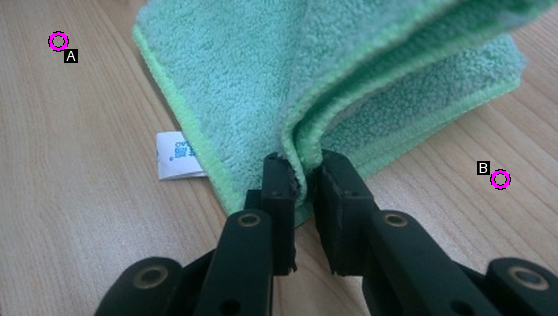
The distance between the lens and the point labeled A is 16.1 centimetres.
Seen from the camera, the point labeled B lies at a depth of 11.0 centimetres.
